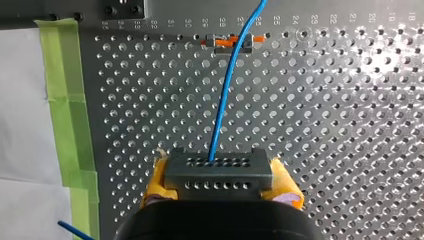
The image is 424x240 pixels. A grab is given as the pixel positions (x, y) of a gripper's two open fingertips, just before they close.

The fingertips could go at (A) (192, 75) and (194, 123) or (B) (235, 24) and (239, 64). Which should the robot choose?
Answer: B

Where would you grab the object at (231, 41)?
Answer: [[235, 17], [236, 70]]

